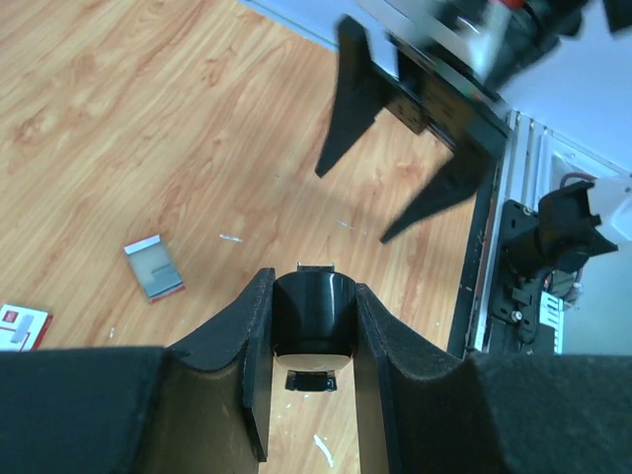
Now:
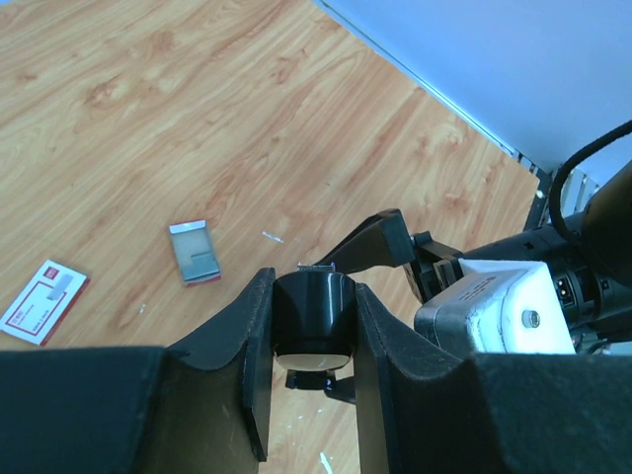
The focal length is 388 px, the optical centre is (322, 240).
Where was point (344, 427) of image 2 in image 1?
[332, 407]
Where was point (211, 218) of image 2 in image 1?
[166, 231]
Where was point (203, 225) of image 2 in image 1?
[159, 240]
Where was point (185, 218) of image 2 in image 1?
[139, 237]
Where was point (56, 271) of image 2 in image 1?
[16, 313]
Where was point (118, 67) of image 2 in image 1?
[43, 99]
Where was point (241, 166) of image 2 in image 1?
[187, 175]
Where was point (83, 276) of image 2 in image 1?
[44, 314]
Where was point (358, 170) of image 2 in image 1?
[306, 156]
